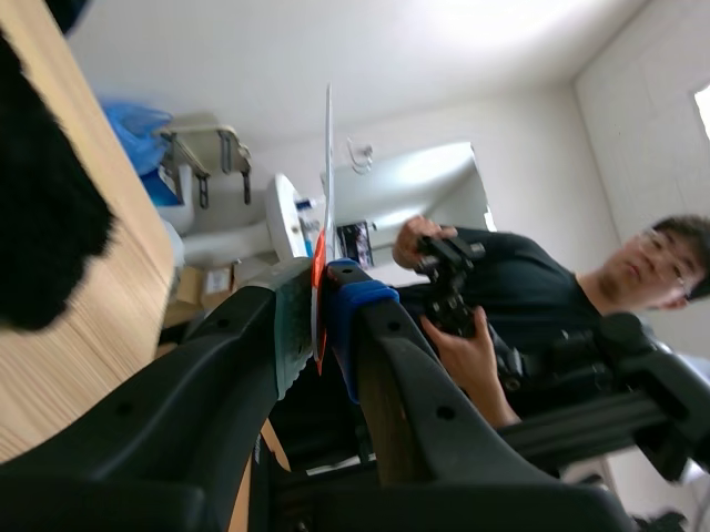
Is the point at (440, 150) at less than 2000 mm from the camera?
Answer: No.
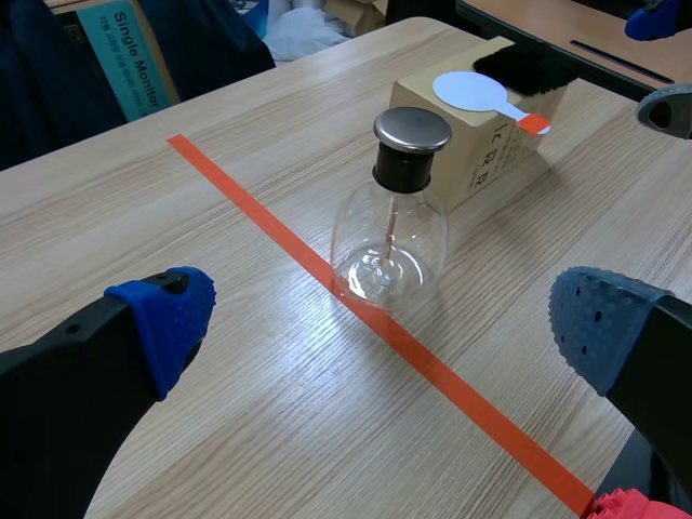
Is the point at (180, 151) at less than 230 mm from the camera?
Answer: No.
